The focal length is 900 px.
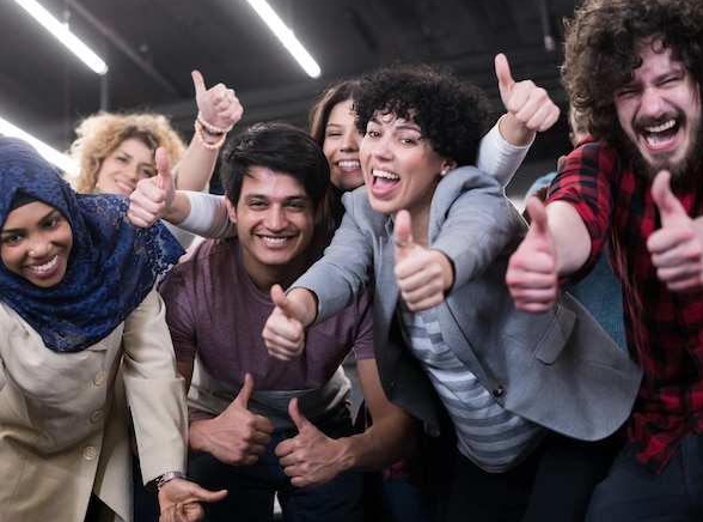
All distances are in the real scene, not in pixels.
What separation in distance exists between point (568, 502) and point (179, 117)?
7.02 metres

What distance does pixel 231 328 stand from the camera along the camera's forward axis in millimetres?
2518

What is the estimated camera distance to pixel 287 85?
8.18 meters

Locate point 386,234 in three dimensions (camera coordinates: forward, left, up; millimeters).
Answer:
(2152, -85, 65)

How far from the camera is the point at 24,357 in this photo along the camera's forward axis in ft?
6.97

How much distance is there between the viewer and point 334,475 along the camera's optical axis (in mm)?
2350

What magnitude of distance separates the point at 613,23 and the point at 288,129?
3.34 feet

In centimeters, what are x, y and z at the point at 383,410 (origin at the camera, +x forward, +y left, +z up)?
(247, -9, -41)

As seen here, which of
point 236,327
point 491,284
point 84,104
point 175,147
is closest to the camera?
point 491,284

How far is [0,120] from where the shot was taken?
6.44 meters

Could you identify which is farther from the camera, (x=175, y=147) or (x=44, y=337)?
(x=175, y=147)

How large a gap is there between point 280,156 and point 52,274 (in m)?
0.71

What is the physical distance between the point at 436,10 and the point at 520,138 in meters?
6.33

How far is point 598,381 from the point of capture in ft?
6.71

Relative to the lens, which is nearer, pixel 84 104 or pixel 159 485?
pixel 159 485

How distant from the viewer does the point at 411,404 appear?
2.26 m

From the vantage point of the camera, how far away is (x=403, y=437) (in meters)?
2.44

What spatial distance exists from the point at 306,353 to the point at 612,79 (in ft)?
3.73

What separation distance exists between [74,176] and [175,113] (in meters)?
4.96

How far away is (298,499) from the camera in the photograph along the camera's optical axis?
2621 millimetres

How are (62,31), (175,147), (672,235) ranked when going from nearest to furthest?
1. (672,235)
2. (175,147)
3. (62,31)

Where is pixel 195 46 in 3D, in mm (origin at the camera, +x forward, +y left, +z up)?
(8867, 1543, 2122)

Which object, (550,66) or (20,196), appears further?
(550,66)
